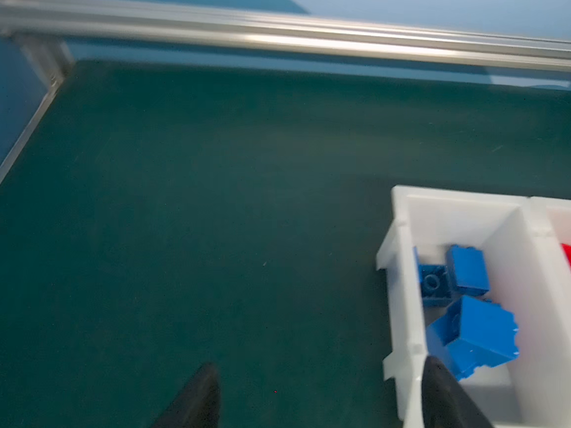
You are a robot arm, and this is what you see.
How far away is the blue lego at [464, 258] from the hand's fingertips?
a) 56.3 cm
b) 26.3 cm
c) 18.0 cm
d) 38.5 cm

b

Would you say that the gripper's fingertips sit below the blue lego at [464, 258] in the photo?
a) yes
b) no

a

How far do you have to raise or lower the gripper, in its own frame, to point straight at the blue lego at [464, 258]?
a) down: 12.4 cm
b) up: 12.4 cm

a

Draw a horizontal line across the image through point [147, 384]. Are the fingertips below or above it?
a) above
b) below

a

